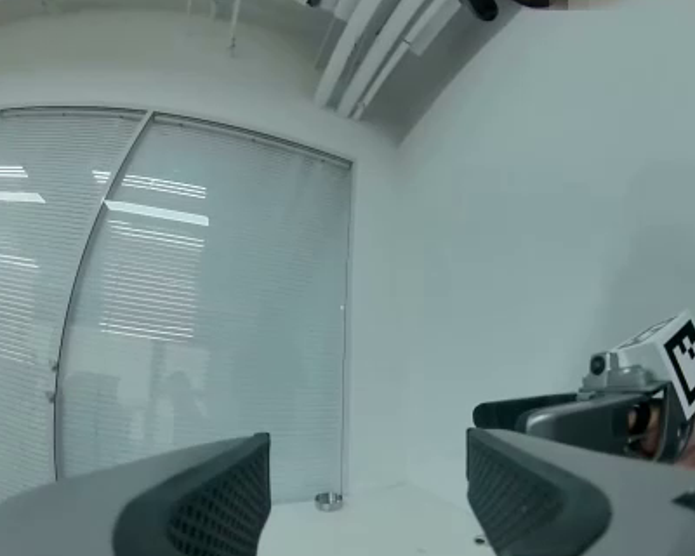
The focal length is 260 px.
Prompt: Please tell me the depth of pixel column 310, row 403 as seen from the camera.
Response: It's about 91.9 cm away.

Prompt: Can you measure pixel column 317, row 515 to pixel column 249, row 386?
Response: roughly 49.5 cm

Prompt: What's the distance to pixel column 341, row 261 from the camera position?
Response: I'd estimate 118.3 cm.

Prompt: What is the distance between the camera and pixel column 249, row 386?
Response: It's 86.2 cm away.

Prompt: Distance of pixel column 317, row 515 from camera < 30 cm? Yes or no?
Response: No.

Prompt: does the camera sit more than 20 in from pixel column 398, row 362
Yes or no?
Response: Yes.

